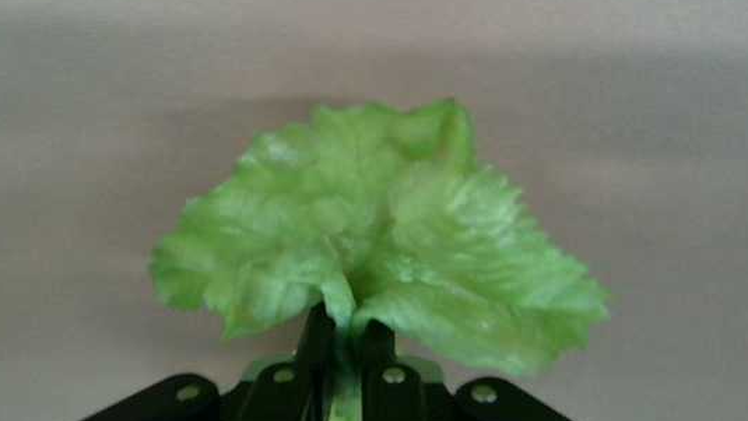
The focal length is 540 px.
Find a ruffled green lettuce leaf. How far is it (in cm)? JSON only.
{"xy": [380, 242], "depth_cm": 13.8}
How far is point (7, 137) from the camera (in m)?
0.153
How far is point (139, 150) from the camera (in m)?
0.155
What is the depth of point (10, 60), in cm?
14.7
